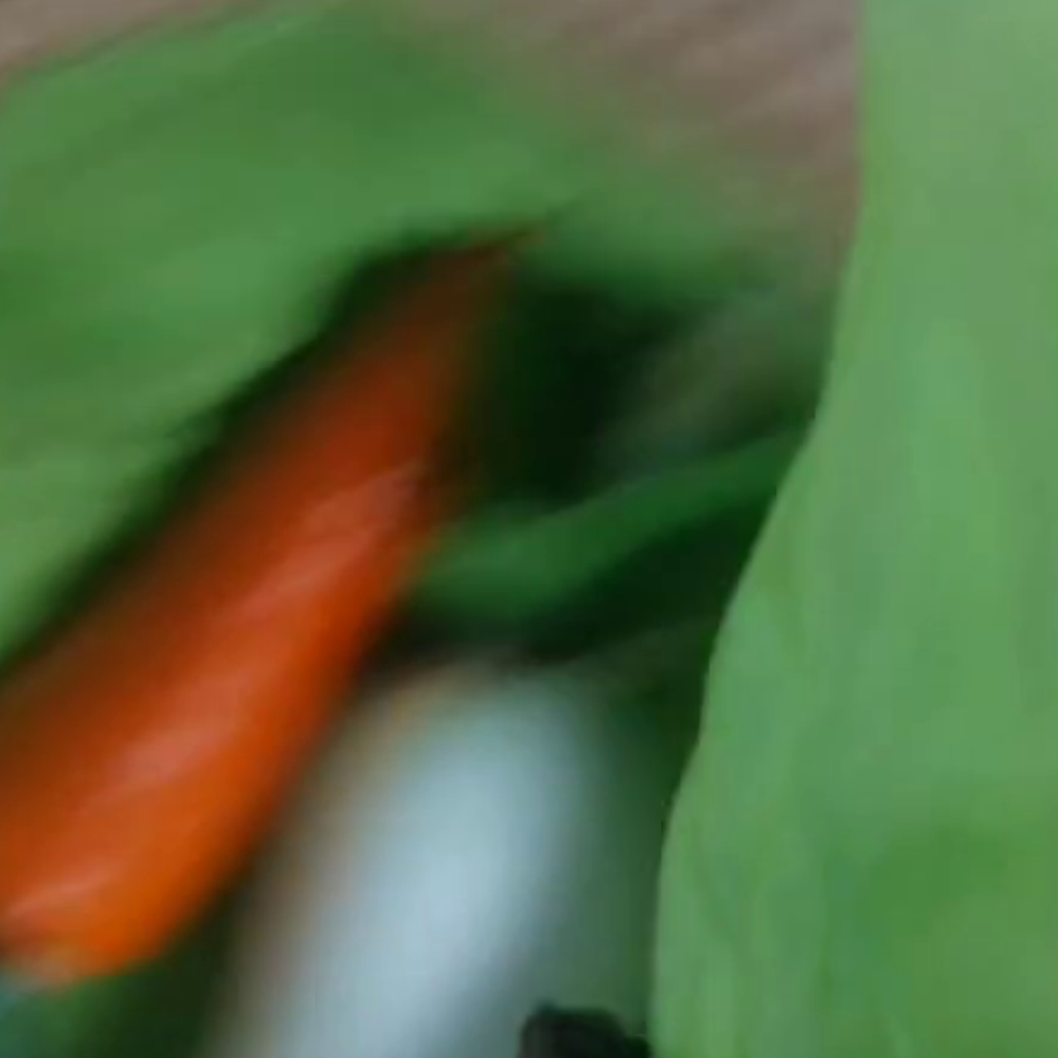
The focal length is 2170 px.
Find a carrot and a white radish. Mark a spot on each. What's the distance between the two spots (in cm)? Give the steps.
Carrot: pixel (215, 681), depth ≈ 27.9 cm
White radish: pixel (381, 1044), depth ≈ 29.4 cm
Difference in the image plane ≈ 5.4 cm
Depth difference = 29.4 - 27.9 = 1.5 cm
Distance = √(difference in the image plane² + depth difference²) = √(5.4² + 1.5²) = 5.6 cm
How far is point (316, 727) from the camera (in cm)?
29.3
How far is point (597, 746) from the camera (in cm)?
28.6
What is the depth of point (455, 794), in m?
0.287
